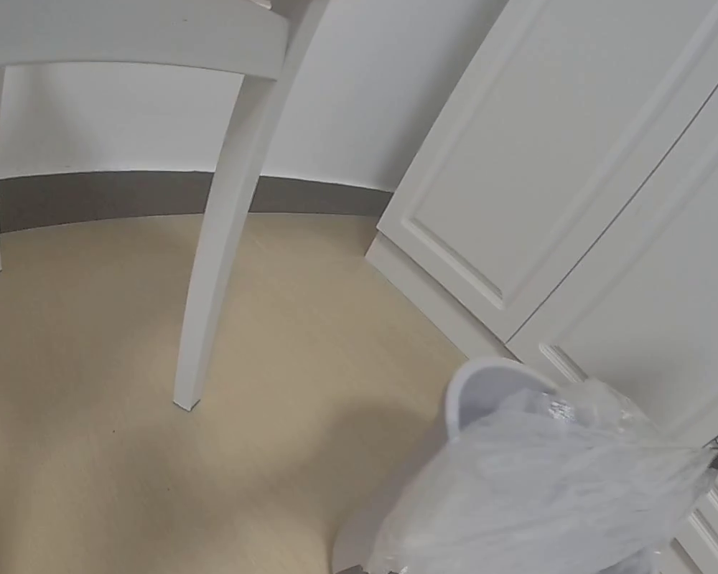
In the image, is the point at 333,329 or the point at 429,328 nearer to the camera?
the point at 333,329

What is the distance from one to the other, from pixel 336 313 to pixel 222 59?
54.8cm

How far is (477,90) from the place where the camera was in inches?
27.61

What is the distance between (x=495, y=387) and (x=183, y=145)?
2.183 ft

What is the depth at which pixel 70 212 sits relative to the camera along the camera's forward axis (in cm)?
56.3

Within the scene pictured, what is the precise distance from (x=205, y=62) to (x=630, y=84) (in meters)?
0.677

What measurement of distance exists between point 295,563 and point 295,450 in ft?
0.457

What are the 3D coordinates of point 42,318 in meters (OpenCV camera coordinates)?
(-0.410, 0.018, 0.399)

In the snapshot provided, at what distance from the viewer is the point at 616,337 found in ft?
1.879

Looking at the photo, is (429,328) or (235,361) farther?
(429,328)

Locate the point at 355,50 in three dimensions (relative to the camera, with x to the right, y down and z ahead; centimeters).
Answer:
(-0.9, -50.8, 76.0)

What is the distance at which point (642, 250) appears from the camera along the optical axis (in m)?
0.539

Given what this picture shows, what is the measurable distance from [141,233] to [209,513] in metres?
0.524

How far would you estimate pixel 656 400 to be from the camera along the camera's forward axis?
1.719 ft

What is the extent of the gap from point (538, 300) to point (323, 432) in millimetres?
467

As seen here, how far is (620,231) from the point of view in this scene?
561 millimetres

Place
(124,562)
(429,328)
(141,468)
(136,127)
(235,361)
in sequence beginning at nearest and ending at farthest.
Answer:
(124,562) < (141,468) < (235,361) < (136,127) < (429,328)

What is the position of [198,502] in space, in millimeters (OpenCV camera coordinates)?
(-165, 208, 312)

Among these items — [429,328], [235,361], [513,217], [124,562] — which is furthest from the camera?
[429,328]

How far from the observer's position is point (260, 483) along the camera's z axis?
14.17 inches

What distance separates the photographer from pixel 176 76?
567 mm

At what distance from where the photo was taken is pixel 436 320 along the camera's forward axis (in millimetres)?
827

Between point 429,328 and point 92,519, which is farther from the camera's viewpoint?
point 429,328
